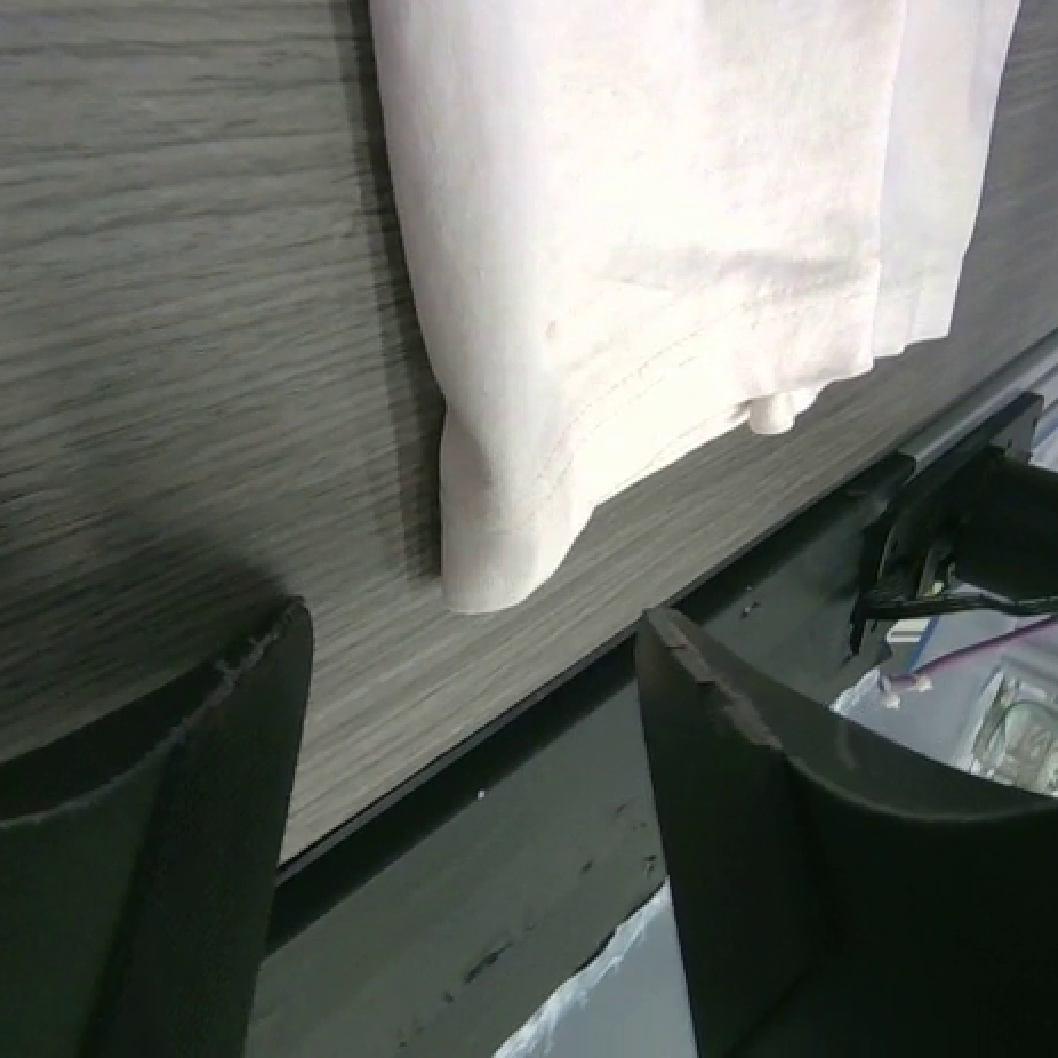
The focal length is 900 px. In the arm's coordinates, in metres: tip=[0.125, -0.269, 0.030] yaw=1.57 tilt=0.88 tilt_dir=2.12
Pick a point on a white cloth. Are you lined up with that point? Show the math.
White cloth: at (650, 156)
Where the gripper would land if lowered straight down: (386, 575)
Gap right in the image ≈ 0.061 m
Gap up in the image ≈ 0.069 m
Image right, in the arm's axes = (cos(yaw), sin(yaw)) = (cos(1.57), sin(1.57)) = (0.001, 1.000)
Image up, in the arm's axes = (-sin(yaw), cos(yaw)) = (-1.000, 0.001)
Move = gap right * image right + gap up * image up = 0.061 * (0.001, 1.000) + 0.069 * (-1.000, 0.001) = (-0.069, 0.061) m
Target = tip + move = (0.125, -0.269) + (-0.069, 0.061) = (0.056, -0.208) m
Distance to move = sqrt((-0.069)^2 + 0.061^2) = 0.092 m
Lined up (within 0.02 m)? 0.092 >= 0.02, so no
